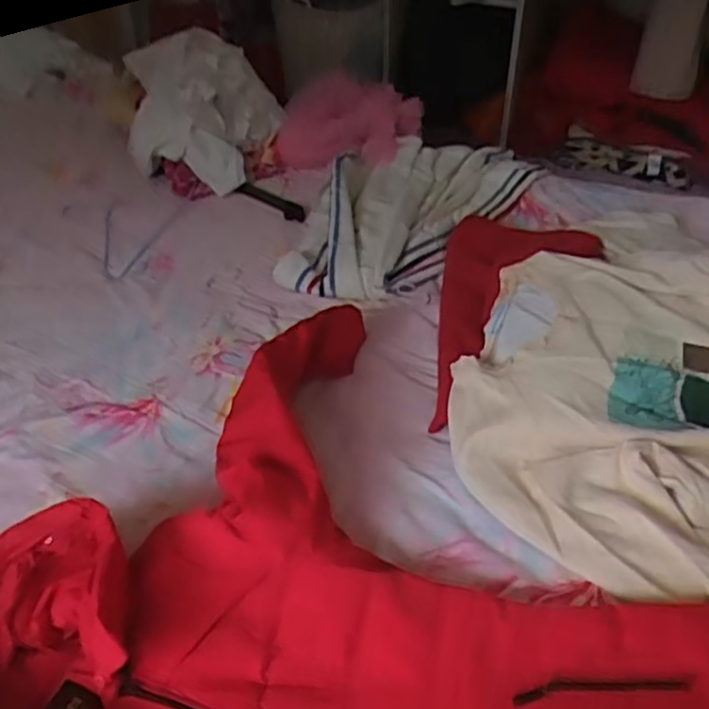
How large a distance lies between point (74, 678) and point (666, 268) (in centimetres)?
92.6

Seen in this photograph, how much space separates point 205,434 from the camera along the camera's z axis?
35.58 inches

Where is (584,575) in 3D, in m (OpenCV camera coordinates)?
(0.244, 0.235, 0.741)

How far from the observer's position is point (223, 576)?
2.239 ft

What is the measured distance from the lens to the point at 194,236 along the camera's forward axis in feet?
3.995

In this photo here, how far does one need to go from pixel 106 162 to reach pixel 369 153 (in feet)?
1.635

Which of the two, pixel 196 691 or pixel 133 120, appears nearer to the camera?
pixel 196 691

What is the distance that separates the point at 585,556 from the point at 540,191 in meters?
0.755

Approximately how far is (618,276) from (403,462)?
432 mm

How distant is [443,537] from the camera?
0.791m

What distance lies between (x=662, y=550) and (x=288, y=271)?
2.238ft

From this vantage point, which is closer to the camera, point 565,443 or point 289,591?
point 289,591

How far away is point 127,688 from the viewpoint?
24.60 inches

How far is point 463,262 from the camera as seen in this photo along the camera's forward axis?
3.900 ft

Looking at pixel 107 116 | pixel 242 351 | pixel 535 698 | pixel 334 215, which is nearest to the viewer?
pixel 535 698

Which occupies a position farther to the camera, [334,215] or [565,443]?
[334,215]

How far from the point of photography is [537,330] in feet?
3.178

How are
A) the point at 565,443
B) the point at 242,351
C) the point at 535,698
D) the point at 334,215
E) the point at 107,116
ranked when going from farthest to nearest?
the point at 107,116, the point at 334,215, the point at 242,351, the point at 565,443, the point at 535,698

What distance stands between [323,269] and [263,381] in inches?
14.16

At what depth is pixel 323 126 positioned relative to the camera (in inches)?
53.00

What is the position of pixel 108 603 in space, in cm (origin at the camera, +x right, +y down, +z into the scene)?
(-21.8, 22.1, 62.0)

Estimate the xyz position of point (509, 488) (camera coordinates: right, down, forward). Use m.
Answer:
(0.184, 0.160, 0.831)

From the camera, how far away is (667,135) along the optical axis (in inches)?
75.82
